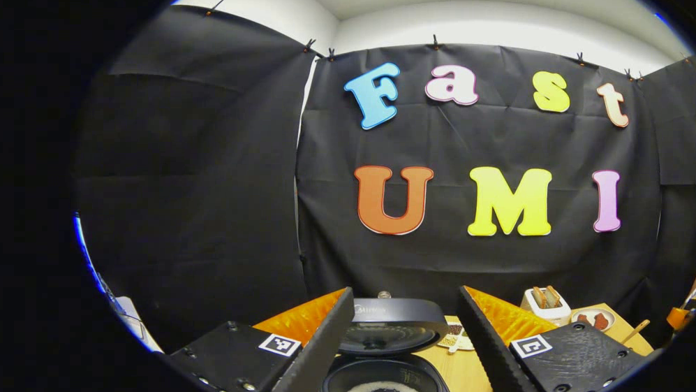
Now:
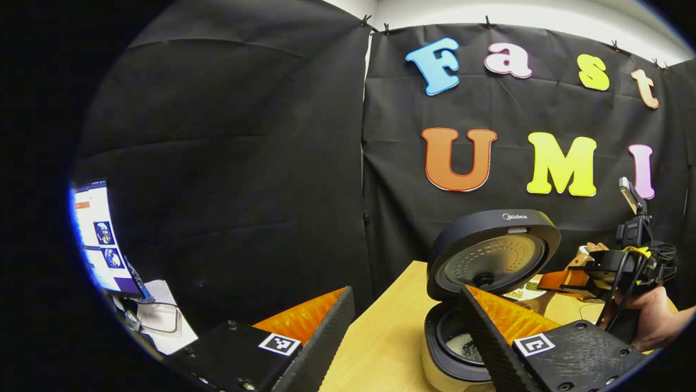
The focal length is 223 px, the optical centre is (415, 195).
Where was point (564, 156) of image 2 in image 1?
[512, 192]
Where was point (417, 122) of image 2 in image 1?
[351, 160]
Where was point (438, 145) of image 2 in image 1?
[371, 185]
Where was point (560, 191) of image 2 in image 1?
[507, 231]
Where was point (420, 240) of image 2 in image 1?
[356, 282]
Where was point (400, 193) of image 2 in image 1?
[333, 234]
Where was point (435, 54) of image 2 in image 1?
[374, 82]
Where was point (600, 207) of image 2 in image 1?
[555, 246]
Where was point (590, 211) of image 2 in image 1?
[543, 251]
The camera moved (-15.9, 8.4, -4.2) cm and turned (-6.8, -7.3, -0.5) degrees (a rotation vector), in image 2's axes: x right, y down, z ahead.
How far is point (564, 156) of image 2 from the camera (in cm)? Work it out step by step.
Same point in image 1: (512, 192)
Lens distortion: too large to triangulate
Depth ≈ 76.5 cm
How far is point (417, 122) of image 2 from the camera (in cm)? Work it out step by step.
Same point in image 1: (351, 160)
Lens distortion: too large to triangulate
Depth ≈ 92.2 cm
